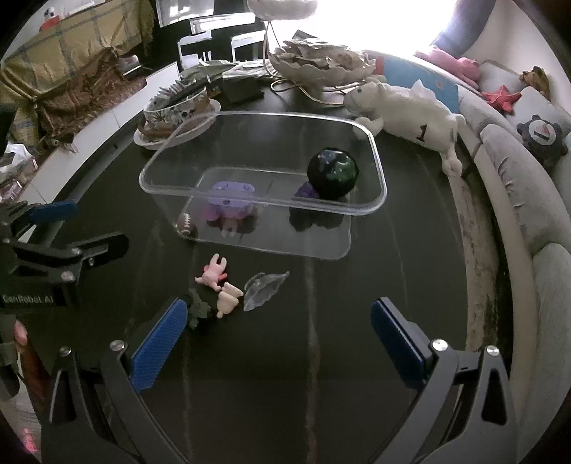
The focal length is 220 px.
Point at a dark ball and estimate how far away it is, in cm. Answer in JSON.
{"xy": [332, 171], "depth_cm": 24.1}
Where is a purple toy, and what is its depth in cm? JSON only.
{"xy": [232, 196], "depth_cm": 16.6}
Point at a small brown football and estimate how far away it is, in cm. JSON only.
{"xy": [186, 225], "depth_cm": 24.5}
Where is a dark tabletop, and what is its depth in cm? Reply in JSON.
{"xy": [393, 286], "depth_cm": 21.8}
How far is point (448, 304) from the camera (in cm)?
19.9
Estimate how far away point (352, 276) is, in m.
0.228
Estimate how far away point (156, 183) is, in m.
0.213
